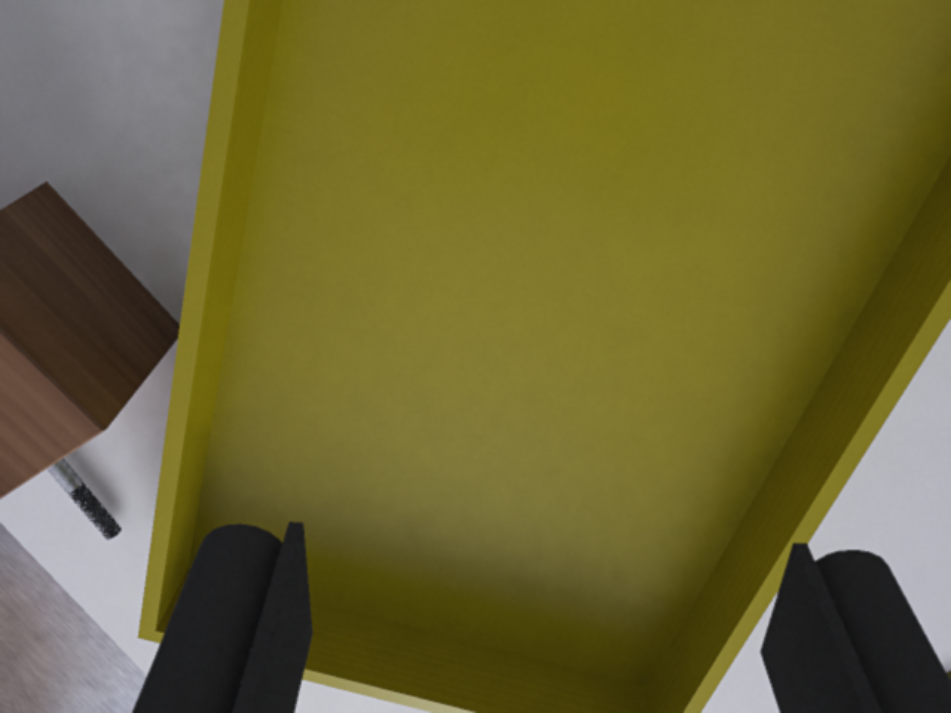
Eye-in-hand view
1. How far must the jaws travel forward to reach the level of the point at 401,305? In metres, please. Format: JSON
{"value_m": 0.113}
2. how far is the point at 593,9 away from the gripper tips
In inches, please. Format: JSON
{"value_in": 5.2}
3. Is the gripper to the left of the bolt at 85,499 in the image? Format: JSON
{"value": false}
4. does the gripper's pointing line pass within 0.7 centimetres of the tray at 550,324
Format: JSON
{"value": false}
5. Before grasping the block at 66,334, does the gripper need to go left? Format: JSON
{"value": true}
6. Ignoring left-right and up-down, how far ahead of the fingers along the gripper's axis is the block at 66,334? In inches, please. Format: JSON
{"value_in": 3.2}
